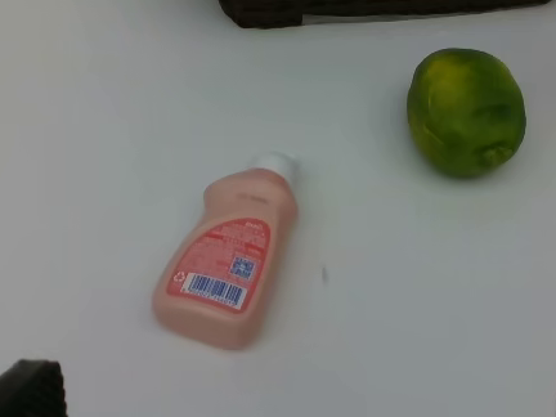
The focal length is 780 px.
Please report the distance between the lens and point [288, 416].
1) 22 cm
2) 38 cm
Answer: 2) 38 cm
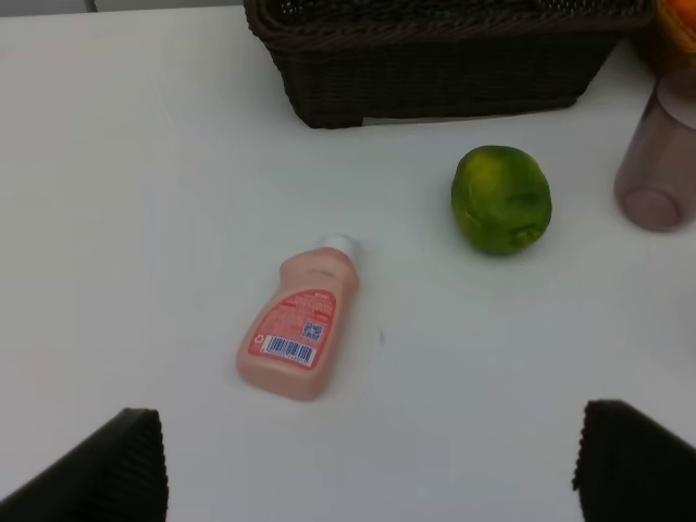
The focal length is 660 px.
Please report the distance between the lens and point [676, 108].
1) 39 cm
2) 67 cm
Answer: 1) 39 cm
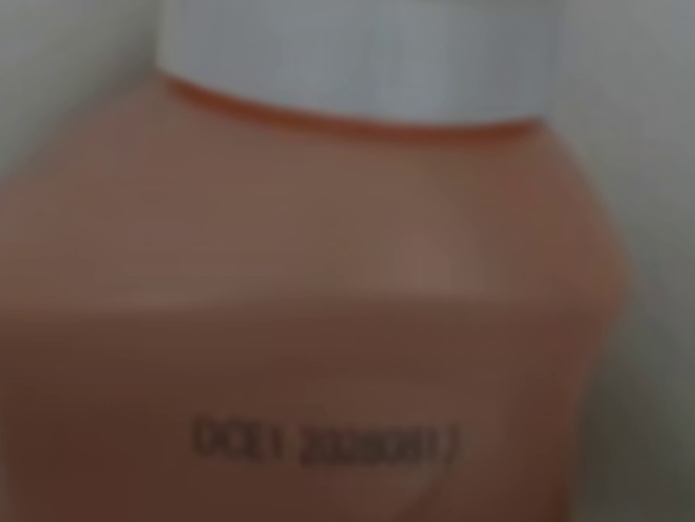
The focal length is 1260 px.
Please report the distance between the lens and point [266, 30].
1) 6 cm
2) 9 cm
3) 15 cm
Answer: 2) 9 cm
